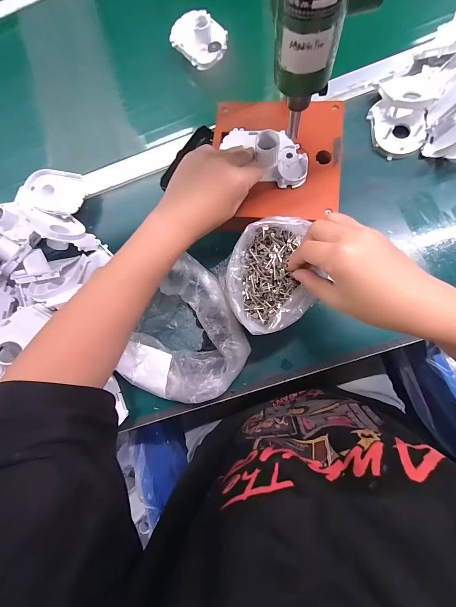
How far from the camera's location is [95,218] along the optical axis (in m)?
0.42

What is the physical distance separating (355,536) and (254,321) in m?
0.17

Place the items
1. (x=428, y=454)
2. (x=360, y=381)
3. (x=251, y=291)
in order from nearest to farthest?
1. (x=428, y=454)
2. (x=251, y=291)
3. (x=360, y=381)

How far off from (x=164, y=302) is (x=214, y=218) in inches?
6.45

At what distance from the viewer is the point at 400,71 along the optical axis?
1.273 feet

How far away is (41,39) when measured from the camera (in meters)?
0.46

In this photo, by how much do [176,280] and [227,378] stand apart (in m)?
0.14

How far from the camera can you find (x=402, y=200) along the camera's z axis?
1.182 ft

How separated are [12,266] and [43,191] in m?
0.12

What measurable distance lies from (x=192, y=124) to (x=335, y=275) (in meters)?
0.38

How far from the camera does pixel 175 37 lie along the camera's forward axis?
41.6 cm

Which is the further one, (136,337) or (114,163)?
(114,163)

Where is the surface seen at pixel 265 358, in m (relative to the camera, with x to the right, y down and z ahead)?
(0.048, 0.071, 0.350)

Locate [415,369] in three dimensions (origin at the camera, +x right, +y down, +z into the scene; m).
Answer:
(0.340, 0.119, 0.495)

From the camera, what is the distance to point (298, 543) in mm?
176

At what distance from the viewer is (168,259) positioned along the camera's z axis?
0.811 feet

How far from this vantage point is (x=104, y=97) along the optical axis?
1.445ft

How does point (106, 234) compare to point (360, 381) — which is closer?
point (106, 234)

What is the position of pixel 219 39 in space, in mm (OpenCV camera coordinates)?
(-12, -389, 403)

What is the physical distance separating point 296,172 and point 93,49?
427 millimetres

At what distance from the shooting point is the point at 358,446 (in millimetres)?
233

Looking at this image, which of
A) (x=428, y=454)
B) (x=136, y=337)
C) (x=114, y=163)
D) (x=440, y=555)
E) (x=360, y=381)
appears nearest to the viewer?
(x=440, y=555)

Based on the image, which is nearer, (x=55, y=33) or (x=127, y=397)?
(x=127, y=397)
